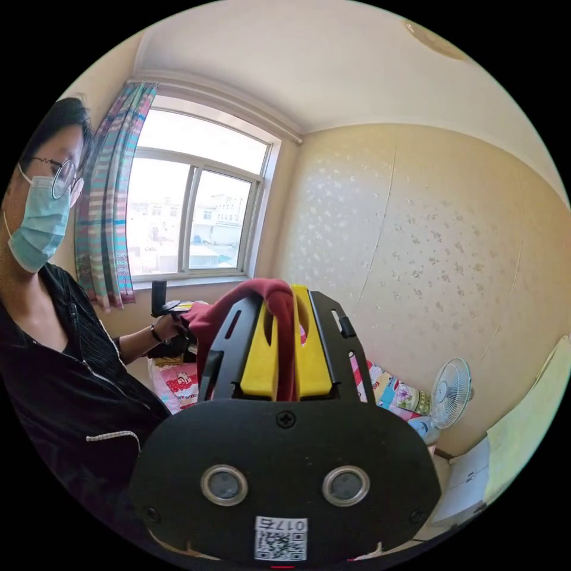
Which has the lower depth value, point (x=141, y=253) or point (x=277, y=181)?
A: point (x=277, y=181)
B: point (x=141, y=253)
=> B
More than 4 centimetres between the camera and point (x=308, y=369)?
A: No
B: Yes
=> B
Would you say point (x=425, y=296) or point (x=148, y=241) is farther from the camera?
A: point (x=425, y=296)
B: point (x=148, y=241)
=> B
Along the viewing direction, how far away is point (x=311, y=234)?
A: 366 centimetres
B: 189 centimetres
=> B
